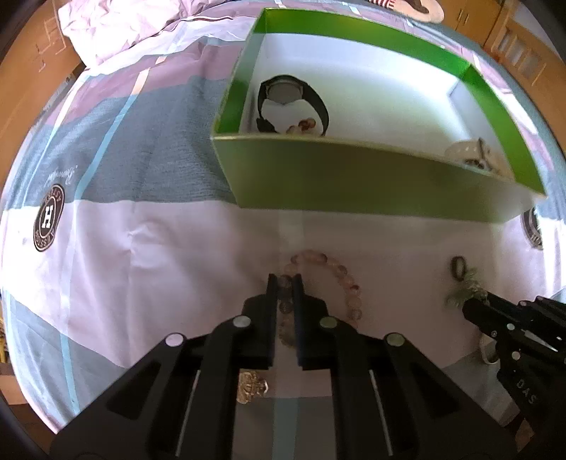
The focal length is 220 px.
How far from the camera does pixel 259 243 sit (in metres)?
0.135

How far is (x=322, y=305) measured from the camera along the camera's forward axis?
0.298ft

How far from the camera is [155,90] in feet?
0.618

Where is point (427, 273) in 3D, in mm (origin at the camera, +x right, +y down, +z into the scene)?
(105, 35, 130)

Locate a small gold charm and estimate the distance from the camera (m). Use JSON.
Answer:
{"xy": [251, 385], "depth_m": 0.101}

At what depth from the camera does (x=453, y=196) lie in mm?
106

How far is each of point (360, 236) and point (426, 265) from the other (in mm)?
58

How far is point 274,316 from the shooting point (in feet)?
0.277

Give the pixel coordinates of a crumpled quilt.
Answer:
[134,28]

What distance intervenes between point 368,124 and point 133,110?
25.0cm

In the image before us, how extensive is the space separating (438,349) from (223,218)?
0.607 feet

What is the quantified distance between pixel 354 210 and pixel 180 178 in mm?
127

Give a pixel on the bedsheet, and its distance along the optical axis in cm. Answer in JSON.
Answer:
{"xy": [141, 255], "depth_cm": 12.9}

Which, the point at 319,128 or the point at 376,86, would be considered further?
the point at 376,86

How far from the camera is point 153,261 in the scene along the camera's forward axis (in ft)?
0.421

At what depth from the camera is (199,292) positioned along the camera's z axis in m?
0.124

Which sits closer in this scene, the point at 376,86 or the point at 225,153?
the point at 225,153

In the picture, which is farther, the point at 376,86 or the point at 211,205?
the point at 376,86

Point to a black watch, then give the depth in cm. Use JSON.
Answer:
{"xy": [284, 92], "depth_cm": 15.8}

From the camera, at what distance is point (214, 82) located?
0.189 m

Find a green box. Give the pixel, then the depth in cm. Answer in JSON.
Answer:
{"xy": [353, 184], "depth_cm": 10.6}

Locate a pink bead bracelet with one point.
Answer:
(339, 279)

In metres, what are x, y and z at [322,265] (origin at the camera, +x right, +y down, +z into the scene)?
(0.024, 0.024, 0.132)
